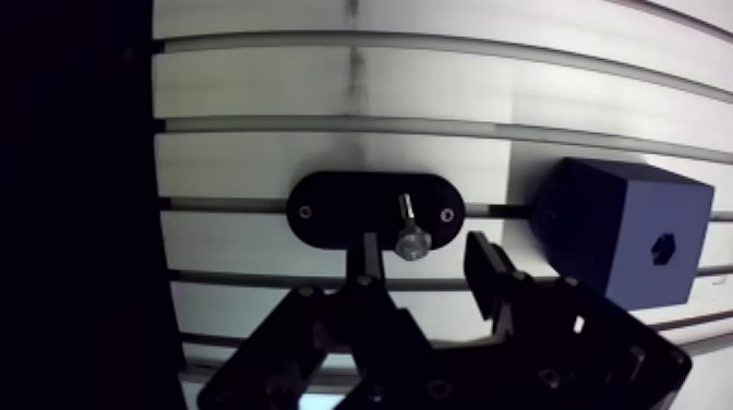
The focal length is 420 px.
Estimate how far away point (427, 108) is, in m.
0.233
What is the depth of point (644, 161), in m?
0.240
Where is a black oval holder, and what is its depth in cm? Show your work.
Pixel: (341, 203)
Opposite edges: (286, 210), (465, 210)
Apparent size = 465 − 286 = 179 px
True size ≈ 10.4 cm
Depth = focal length × true size ÷ apparent size = 420 × 10.4 ÷ 179 = 24.4 cm
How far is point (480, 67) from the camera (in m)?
0.227
